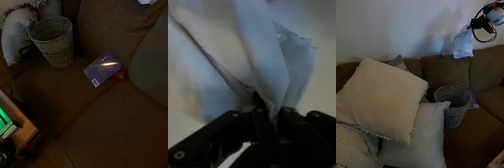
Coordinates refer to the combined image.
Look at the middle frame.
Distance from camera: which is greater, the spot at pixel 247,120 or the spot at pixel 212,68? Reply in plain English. The spot at pixel 212,68 is the farther one.
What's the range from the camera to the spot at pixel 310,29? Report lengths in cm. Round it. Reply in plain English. It's about 41 centimetres away.
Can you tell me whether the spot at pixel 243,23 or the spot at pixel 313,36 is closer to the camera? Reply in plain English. The spot at pixel 243,23 is closest.
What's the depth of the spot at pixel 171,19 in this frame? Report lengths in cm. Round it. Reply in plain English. About 16 centimetres from the camera.
